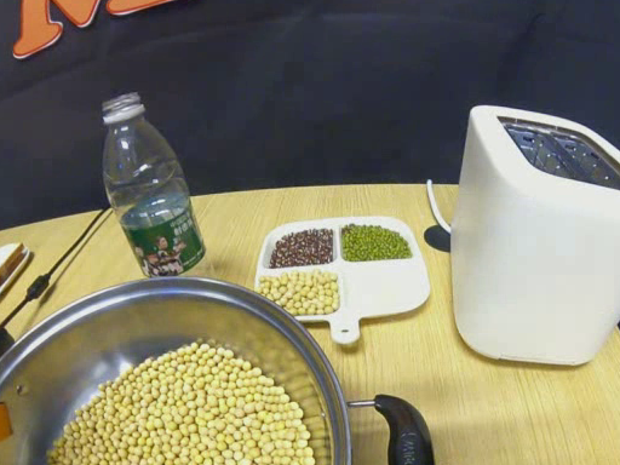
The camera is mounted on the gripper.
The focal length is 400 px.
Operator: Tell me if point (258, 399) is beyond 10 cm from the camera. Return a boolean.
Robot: True
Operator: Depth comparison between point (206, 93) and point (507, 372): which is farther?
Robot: point (206, 93)
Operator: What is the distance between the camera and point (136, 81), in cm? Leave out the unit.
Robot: 52
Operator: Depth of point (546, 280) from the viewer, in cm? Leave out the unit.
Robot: 20
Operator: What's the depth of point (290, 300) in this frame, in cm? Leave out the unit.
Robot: 31
